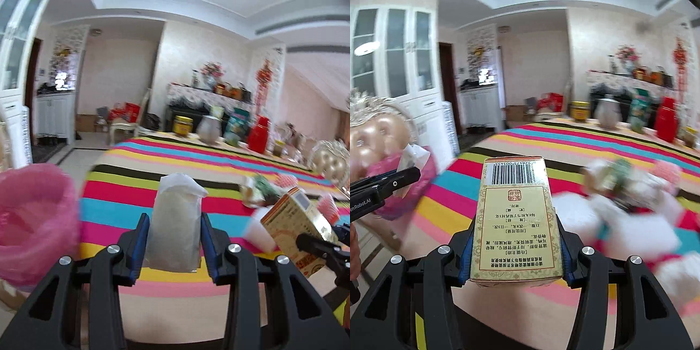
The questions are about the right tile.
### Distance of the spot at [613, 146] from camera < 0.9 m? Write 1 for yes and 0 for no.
1

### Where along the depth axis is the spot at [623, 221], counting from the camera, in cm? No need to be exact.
Maybe 16 cm.

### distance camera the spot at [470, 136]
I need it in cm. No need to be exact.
It's 320 cm away.

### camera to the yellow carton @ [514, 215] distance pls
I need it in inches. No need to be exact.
Roughly 4 in from the viewpoint.

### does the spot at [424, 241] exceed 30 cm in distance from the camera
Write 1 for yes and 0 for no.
0

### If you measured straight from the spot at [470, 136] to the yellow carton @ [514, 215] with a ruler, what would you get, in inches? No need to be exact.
Close to 133 in.

